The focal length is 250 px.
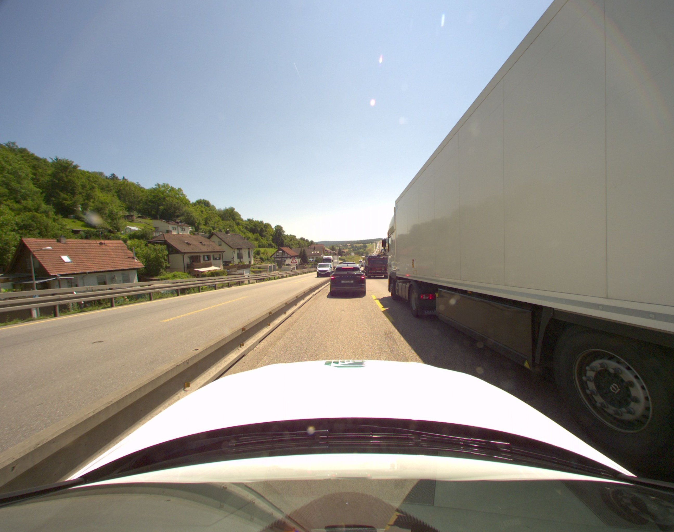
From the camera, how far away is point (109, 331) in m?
6.22

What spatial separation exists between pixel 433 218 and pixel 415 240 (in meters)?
1.41

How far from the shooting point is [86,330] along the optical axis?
6.19m

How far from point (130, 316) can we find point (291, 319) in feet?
18.0

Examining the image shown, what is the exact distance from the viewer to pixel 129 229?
69.6 meters

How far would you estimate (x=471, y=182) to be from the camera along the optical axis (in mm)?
3921

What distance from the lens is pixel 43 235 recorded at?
36602mm

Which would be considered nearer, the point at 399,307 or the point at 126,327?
the point at 126,327

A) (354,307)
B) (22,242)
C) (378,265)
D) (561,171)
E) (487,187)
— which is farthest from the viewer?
(22,242)

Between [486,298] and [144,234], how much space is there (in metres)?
81.6

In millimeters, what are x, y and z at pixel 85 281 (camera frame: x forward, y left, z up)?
(33294, 33768, -2185)

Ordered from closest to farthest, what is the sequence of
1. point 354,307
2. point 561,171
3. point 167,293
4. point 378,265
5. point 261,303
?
point 561,171
point 354,307
point 261,303
point 167,293
point 378,265

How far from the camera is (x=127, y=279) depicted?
3810cm

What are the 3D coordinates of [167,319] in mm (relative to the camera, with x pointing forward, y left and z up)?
(7498, 5174, -1611)

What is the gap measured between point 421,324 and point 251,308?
19.9ft

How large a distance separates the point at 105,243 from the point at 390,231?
4674cm

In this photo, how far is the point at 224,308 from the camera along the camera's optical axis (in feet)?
31.2

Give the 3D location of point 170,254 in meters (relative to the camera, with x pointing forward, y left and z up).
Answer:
(46.72, 31.67, 1.85)

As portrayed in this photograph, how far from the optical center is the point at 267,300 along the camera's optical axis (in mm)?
11288

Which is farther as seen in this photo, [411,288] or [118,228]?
[118,228]

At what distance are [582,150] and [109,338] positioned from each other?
8.34 metres

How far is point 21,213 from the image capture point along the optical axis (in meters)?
41.2

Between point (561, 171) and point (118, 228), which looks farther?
point (118, 228)
